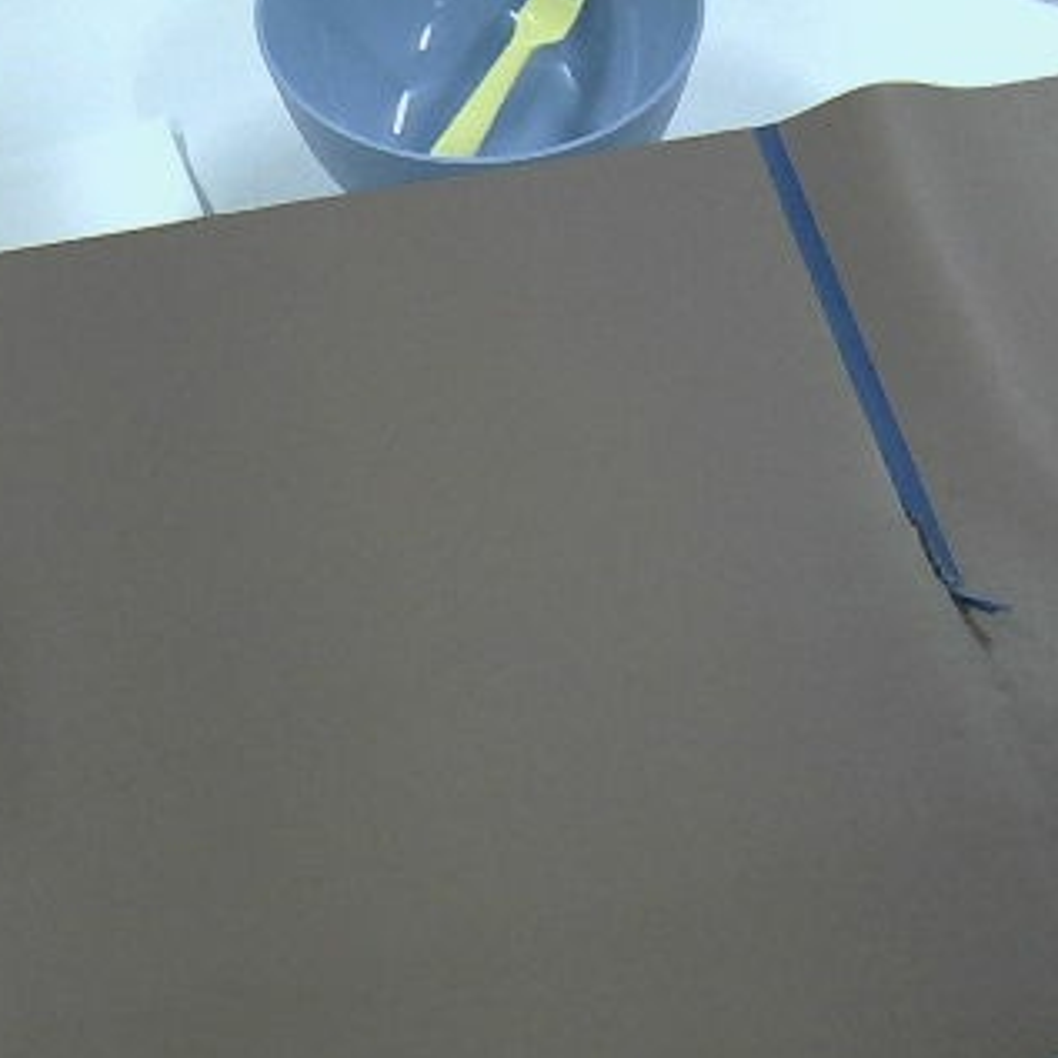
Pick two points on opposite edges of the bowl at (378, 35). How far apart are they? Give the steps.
Real size: about 18.2 cm
Edge pixels: (268, 66), (689, 66)
Apparent size = 689 - 268 = 421 px
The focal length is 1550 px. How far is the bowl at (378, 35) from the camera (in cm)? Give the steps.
Distance from the camera = focal length * real size / apparent size = 1550 * 18.2 / 421 = 67.0 cm
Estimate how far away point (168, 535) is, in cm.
55.1
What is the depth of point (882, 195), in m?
0.61
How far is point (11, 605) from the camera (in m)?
0.54
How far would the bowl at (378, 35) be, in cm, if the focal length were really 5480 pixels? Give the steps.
Distance from the camera = focal length * real size / apparent size = 5480 * 18.2 / 421 = 236.9 cm
